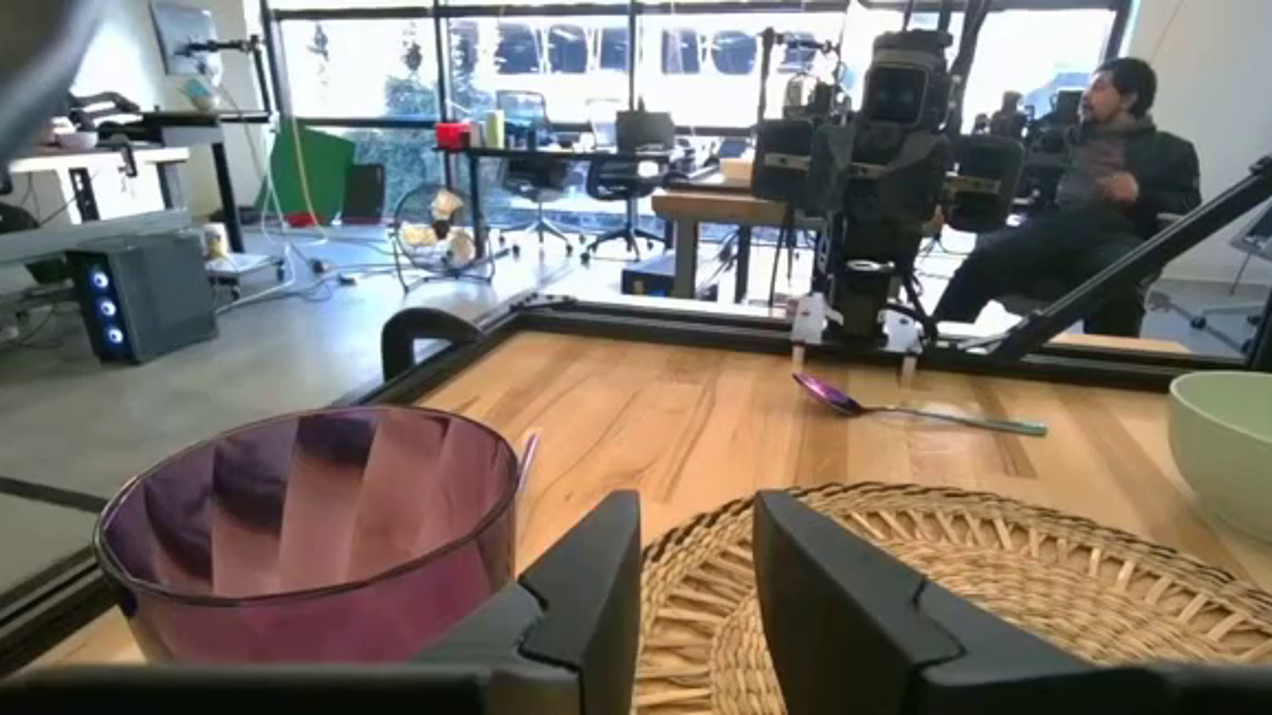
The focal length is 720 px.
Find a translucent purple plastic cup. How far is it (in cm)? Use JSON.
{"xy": [306, 542], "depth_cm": 19.9}
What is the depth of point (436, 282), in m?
4.68
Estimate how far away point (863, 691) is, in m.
0.07
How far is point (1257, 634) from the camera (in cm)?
35.3
